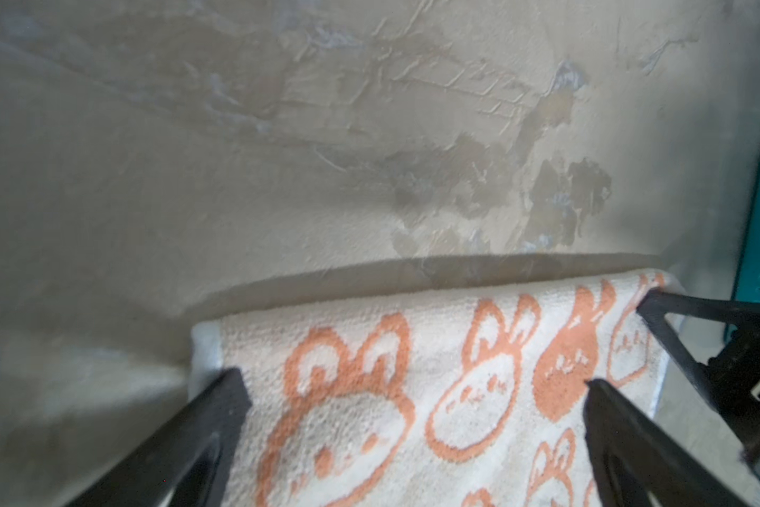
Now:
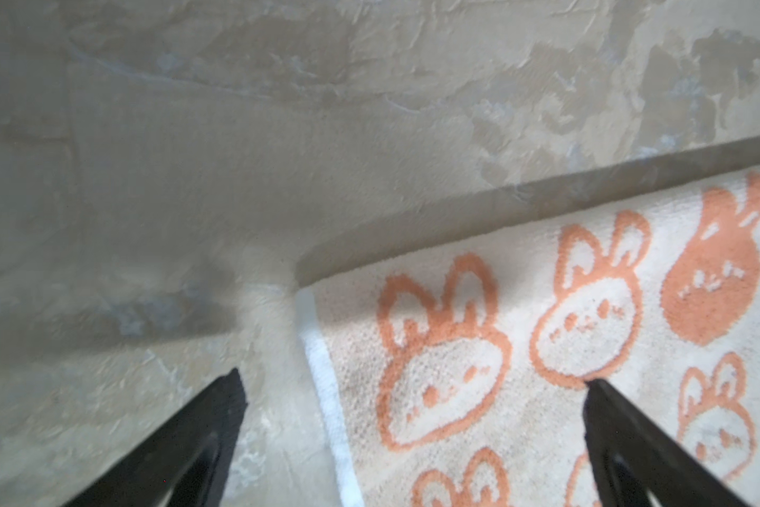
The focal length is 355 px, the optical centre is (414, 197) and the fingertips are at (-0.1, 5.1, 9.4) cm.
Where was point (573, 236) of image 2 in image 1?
[486, 310]
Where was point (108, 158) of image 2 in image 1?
out of view
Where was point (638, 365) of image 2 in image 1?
[507, 438]
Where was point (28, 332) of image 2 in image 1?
out of view
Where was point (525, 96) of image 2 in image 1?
[445, 178]
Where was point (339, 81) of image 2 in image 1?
[264, 116]
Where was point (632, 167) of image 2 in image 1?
[516, 258]
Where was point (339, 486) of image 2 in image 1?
out of view
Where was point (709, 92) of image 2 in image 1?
[574, 206]
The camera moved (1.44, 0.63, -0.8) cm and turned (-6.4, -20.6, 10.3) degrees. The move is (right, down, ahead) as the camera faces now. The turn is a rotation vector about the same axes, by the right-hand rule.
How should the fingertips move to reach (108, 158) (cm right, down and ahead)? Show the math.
Same point in image 1: out of view, so can't triangulate
Estimated depth ≈ 9.7 cm
Right of the camera = (x − centre x) × depth ÷ focal length = (108 − 414) × 9.7 ÷ 355 = -8.4 cm
Down from the camera = (y − centre y) × depth ÷ focal length = (158 − 197) × 9.7 ÷ 355 = -1.1 cm
Offset = (right, down, depth) − fingertips = (-8.4, -1.1, 9.7) − (-0.1, 5.1, 9.4) = (-8.3, -6.2, 0.3) cm
Would closing now pinch that exact spot? no
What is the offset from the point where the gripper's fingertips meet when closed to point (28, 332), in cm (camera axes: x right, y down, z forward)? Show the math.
Same point in image 1: out of view, so can't triangulate
Estimated depth ≈ 9.9 cm
Right of the camera ≈ -10.8 cm
Down from the camera ≈ 3.6 cm
Offset = (right, down, depth) − fingertips = (-10.8, 3.6, 9.9) − (-0.1, 5.1, 9.4) = (-10.7, -1.5, 0.5) cm
Would closing now pinch that exact spot? no
